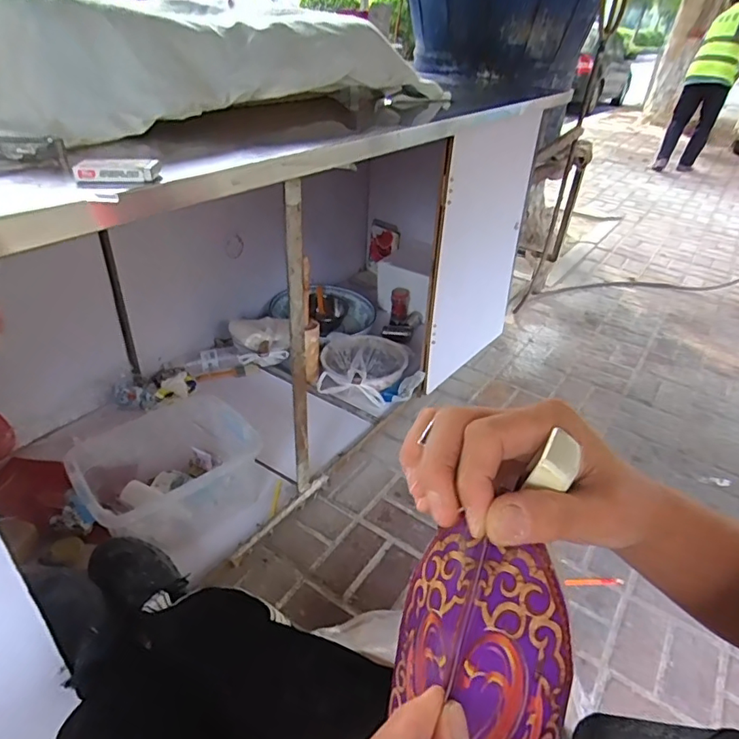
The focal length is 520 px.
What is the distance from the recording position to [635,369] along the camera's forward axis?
70.98 inches

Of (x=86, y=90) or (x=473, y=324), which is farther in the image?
(x=473, y=324)

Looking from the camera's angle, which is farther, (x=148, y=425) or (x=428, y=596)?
(x=148, y=425)

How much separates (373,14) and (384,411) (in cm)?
109.5

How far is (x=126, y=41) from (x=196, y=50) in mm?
105

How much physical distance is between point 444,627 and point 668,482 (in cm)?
146.9

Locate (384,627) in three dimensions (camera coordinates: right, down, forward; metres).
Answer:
(0.022, 0.375, 0.757)

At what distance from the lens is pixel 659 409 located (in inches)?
65.38

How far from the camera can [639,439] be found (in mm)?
1542

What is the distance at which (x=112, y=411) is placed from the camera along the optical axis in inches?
49.98

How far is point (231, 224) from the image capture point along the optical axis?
4.690ft

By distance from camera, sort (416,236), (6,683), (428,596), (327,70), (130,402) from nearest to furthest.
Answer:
(428,596)
(6,683)
(327,70)
(130,402)
(416,236)

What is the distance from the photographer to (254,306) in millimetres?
1589

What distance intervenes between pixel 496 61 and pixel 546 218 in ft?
3.752

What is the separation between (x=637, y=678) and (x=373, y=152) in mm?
1074

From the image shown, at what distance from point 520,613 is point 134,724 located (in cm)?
35.9

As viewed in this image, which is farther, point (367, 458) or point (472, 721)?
point (367, 458)

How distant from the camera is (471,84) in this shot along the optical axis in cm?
157.4

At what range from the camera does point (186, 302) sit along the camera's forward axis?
56.63 inches

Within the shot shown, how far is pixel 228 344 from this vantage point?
5.054 feet

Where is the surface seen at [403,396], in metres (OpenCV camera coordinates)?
(0.088, 0.071, 1.362)

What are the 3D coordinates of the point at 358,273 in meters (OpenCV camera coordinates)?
(-0.041, -0.368, 1.984)

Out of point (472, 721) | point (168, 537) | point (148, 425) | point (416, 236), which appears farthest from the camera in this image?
point (416, 236)
